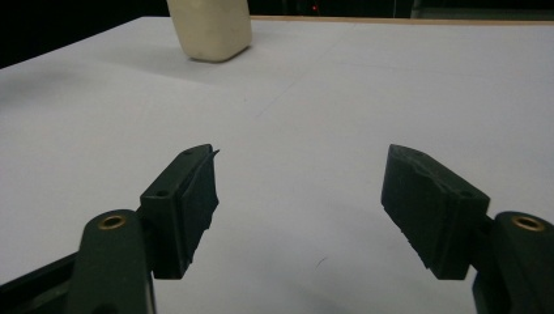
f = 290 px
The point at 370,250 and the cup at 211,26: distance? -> Approximately 30.6cm
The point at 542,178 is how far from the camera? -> Approximately 16.7cm
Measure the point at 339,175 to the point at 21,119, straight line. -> Approximately 35.1cm
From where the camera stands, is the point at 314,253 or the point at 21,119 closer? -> The point at 314,253
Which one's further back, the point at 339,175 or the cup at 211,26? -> The cup at 211,26
